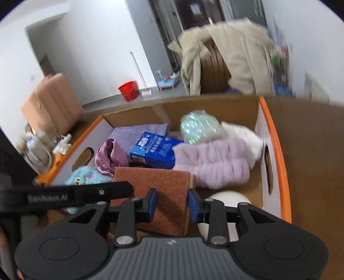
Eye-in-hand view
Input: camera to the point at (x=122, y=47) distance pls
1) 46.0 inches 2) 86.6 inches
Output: 2)
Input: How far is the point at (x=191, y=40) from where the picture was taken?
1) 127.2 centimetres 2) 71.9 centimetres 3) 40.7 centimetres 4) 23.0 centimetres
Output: 2)
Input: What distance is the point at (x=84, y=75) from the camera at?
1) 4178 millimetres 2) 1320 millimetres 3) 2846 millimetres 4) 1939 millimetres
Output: 3)
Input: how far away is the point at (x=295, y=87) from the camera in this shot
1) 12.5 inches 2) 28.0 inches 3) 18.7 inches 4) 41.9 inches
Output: 4)
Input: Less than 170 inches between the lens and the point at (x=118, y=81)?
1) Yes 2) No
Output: 1)
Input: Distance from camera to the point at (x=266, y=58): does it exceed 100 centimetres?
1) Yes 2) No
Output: 2)
